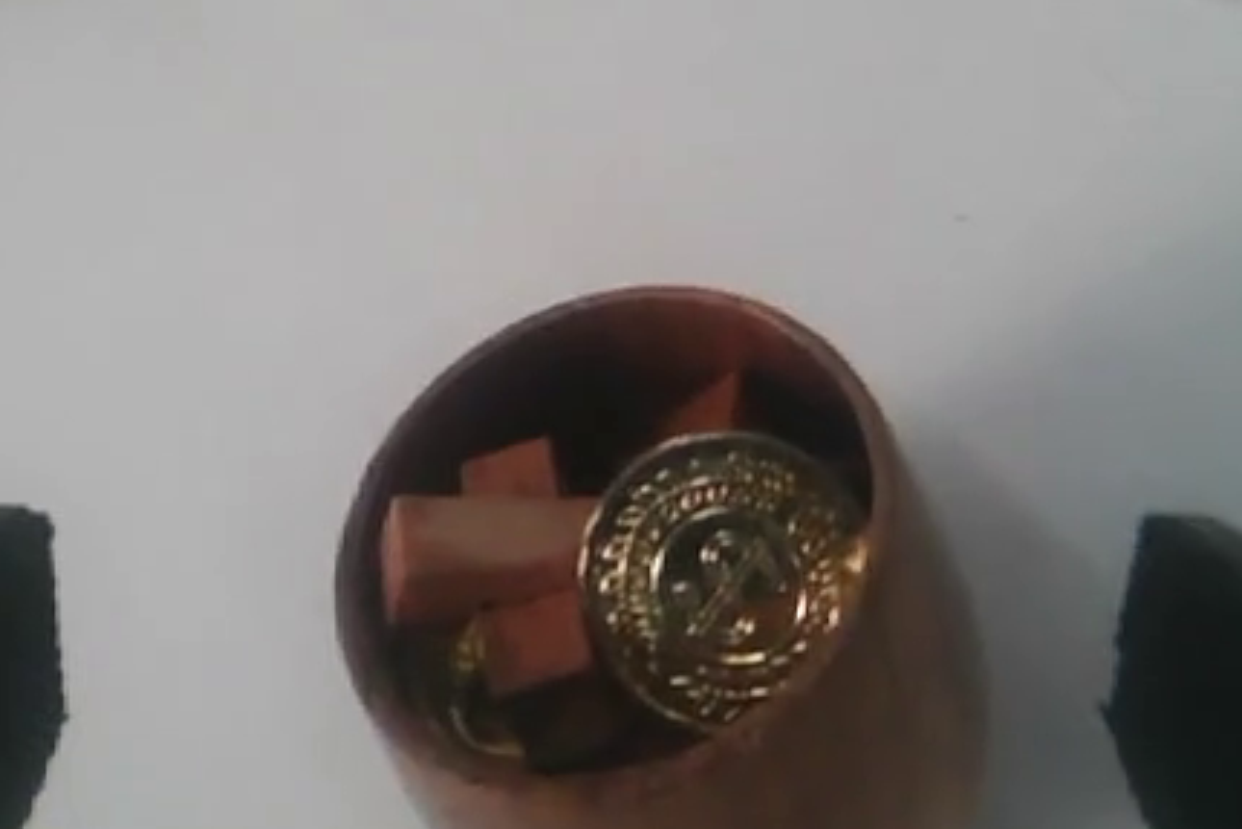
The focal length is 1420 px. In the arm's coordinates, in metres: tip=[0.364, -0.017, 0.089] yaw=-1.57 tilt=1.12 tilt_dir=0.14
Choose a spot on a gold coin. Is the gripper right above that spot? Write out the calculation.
Gold coin: pixel (723, 576)
Where the gripper would land: (665, 722)
Gap right in the image ≈ 0.006 m
Gap up in the image ≈ 0.018 m
Image right, in the arm's axes = (cos(yaw), sin(yaw)) = (cos(-1.57), sin(-1.57)) = (0.001, -1.000)
Image up, in the arm's axes = (-sin(yaw), cos(yaw)) = (1.000, 0.001)
Move = gap right · image right + gap up · image up = 0.006 · (0.001, -1.000) + 0.018 · (1.000, 0.001) = (0.018, -0.006) m
New position = tip + move = (0.364, -0.017) + (0.018, -0.006) = (0.382, -0.023) m
Length of the move = √(0.018² + (-0.006)²) = 0.019 m
Lined up (within 0.02 m)? 0.019 < 0.02, so yes
